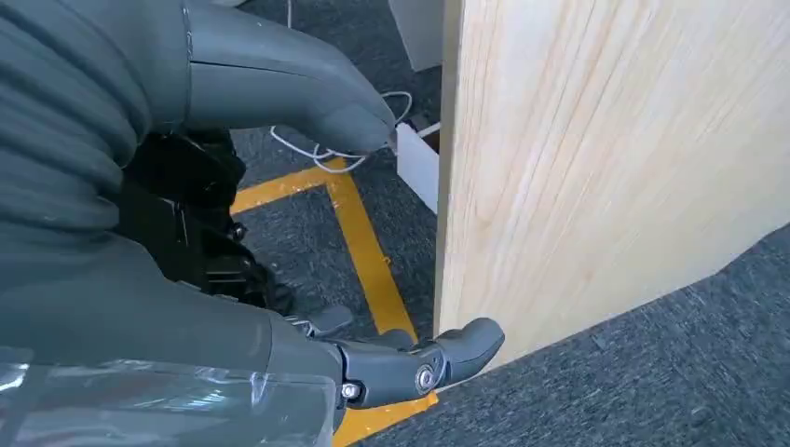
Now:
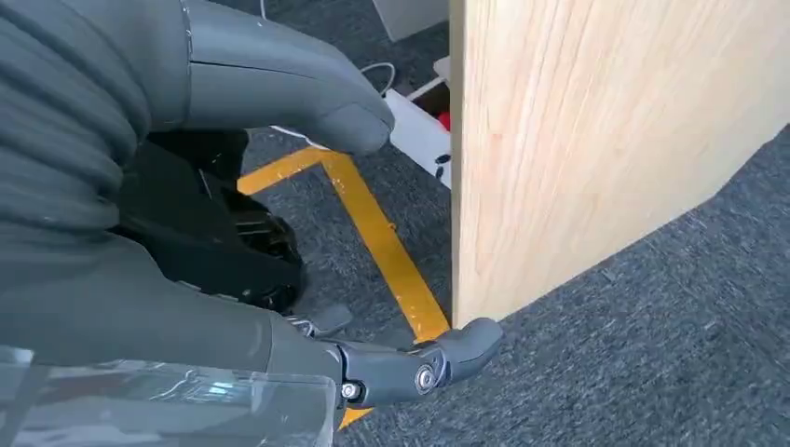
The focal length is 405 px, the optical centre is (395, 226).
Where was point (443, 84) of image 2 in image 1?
hidden
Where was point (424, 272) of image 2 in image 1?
[412, 312]
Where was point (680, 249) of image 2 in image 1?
[675, 324]
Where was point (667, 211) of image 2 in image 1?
[666, 285]
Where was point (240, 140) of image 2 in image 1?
[238, 168]
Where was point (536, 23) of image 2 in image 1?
[533, 130]
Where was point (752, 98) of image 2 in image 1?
[761, 194]
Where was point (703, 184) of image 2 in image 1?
[706, 264]
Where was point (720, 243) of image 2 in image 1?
[718, 323]
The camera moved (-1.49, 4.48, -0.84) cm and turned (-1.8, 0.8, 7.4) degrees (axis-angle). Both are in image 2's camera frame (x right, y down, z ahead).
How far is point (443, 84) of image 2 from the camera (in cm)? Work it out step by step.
Same point in image 1: hidden, so can't triangulate
Depth ≈ 84.5 cm
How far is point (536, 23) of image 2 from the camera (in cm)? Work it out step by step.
Same point in image 1: (533, 130)
Lens distortion: small
With the camera's turn undone = (533, 130) rotated by (1.8, -0.8, -7.4) degrees = (514, 100)
Parallax in y = 100 − 23 = 77 px
Pixels from centre = 100 − 226 = -126 px
Depth = (focal length × move down − pixels from centre × move ahead) / parallax = (405 × 4.48 − (-126) × (-0.84)) / 77 = (1814.4 − 105.84) / 77 = 1708.56 / 77 = 22.2 cm
